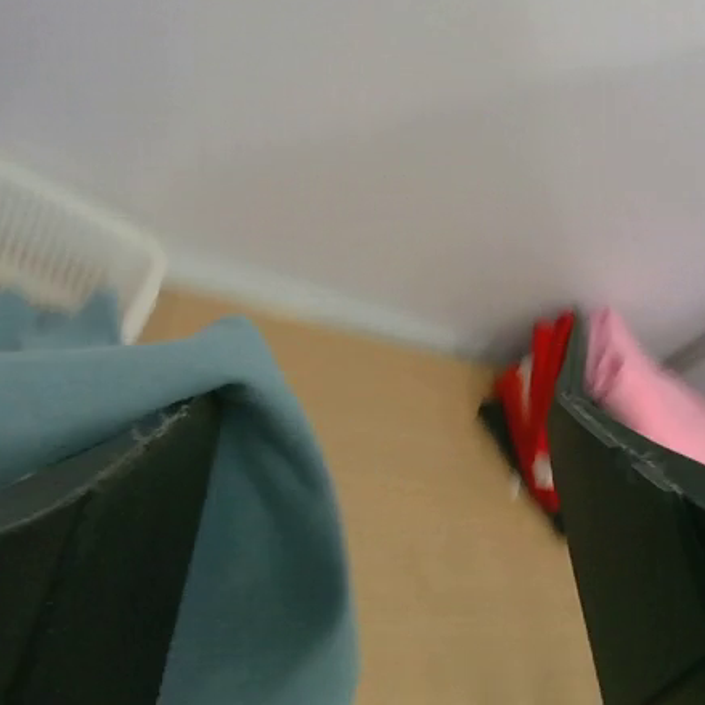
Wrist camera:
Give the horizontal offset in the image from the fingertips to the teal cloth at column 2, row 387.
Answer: left by 74mm
